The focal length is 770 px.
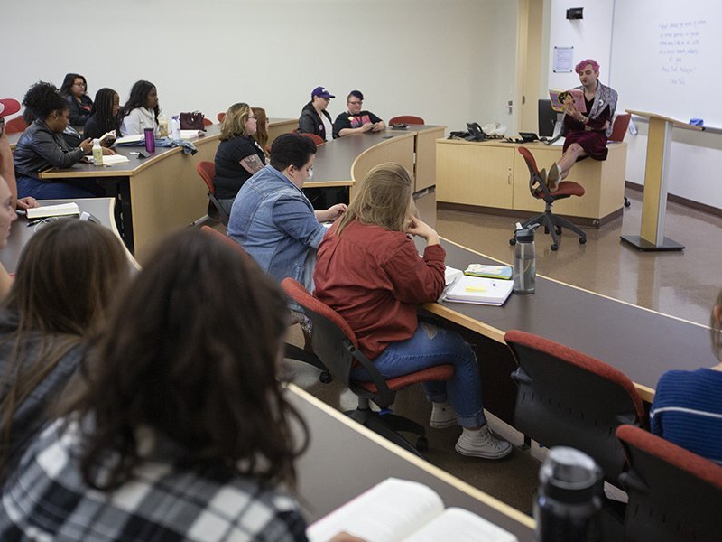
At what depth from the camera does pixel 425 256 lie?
2.98 meters

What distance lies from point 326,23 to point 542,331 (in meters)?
9.62

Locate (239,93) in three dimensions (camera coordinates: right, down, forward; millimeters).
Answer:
(-1802, -2634, 11467)

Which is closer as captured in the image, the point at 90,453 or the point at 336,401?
the point at 90,453

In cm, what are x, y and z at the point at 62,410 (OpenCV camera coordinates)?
(-39, 18, 103)

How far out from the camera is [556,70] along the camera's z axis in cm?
997

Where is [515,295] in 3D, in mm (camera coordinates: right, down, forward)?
(603, 97, 2981)

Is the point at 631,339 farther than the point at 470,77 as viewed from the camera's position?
No

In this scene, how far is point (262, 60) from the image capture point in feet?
37.3

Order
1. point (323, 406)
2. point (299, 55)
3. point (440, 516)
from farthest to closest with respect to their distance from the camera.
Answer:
point (299, 55), point (323, 406), point (440, 516)

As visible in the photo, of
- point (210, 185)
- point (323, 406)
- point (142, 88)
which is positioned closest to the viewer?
point (323, 406)

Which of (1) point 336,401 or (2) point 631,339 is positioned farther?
(1) point 336,401

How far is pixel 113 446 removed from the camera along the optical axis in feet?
3.06

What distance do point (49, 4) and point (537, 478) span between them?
10.2 meters

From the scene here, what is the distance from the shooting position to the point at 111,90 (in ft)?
23.9

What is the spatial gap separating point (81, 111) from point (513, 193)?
495cm

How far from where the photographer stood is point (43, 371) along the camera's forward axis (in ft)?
4.35

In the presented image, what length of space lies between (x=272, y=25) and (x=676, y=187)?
622cm

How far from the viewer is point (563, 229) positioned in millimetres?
7242

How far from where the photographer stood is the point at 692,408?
5.97 feet

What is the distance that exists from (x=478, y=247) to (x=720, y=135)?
2.82 metres

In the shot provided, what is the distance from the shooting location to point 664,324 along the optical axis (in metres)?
2.62

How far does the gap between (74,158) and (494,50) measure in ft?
25.7
